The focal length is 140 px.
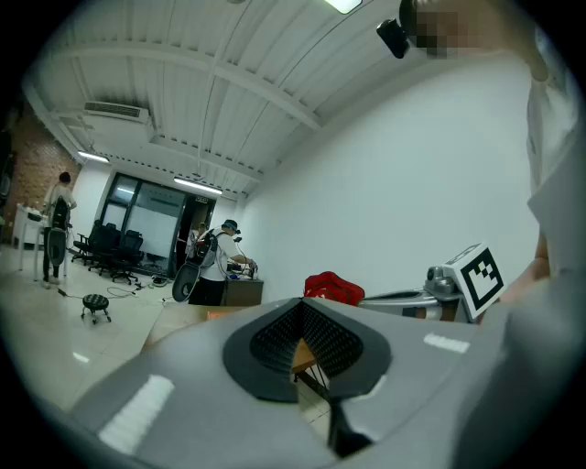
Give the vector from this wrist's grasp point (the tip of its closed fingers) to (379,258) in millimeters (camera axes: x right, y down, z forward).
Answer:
(494, 99, 634)

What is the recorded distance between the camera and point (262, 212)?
7.934 ft

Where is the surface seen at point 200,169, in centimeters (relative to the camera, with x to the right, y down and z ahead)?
(-225.8, -154.4, 276.2)

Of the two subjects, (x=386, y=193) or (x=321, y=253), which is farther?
(x=321, y=253)

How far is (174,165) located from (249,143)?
2207 millimetres

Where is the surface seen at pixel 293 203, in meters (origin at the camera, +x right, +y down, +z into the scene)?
(-0.022, -0.358, 1.649)

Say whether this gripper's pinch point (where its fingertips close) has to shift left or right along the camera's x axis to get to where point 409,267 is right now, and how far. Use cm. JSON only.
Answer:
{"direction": "right", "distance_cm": 59.5}

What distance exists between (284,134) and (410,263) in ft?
7.377

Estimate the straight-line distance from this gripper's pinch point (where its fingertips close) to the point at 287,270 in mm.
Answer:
1370

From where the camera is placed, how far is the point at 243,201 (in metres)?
3.797

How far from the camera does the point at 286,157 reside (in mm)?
2180

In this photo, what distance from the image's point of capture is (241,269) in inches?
101.55

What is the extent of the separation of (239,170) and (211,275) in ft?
7.034

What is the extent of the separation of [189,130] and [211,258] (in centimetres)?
222.9

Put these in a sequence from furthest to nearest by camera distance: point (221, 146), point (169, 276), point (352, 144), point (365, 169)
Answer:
point (169, 276) > point (221, 146) > point (352, 144) > point (365, 169)

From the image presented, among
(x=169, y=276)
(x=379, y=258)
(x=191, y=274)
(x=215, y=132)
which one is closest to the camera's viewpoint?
(x=379, y=258)

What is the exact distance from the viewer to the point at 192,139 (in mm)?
1888

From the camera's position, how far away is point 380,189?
821mm

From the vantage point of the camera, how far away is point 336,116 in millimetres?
1337

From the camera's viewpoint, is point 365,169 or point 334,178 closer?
point 365,169

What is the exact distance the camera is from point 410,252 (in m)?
0.609

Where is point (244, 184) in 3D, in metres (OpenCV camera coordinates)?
(-1.359, -1.295, 3.428)

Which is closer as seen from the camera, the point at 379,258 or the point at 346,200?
the point at 379,258

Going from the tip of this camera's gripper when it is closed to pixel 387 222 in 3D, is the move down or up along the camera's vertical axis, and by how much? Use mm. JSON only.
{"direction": "up", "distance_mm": 121}

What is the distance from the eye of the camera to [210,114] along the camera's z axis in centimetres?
147.2

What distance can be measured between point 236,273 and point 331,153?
2143 millimetres

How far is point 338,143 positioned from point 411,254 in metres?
1.220
